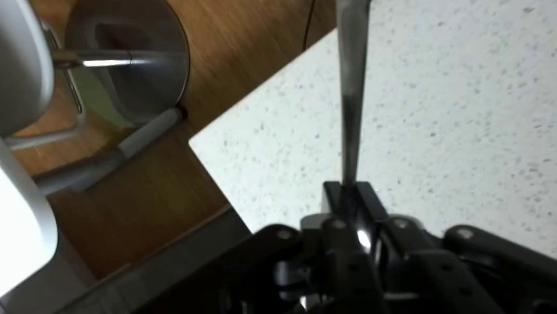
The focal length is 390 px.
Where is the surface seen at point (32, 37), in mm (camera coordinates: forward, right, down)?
(674, -427, -207)

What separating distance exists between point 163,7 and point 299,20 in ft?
1.440

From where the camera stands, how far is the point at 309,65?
0.255m

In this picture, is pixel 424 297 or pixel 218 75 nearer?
pixel 424 297

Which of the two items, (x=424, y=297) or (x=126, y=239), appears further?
(x=126, y=239)

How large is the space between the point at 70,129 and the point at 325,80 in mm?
1201

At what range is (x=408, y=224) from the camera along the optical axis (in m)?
0.127

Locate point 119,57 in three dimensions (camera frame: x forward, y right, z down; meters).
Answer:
(1.206, -0.494, -0.309)

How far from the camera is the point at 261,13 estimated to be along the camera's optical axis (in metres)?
1.172

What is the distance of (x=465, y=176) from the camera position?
0.245 metres

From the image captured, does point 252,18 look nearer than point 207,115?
Yes

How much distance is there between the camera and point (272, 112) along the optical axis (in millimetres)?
269

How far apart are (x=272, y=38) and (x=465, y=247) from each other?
113.6 centimetres

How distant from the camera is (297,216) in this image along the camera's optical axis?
0.928ft

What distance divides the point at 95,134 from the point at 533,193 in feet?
4.810

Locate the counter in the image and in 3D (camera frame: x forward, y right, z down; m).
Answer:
(462, 135), at (0.240, 0.114, -0.013)

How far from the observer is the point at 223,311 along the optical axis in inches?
3.57

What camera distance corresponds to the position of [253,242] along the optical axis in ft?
0.377
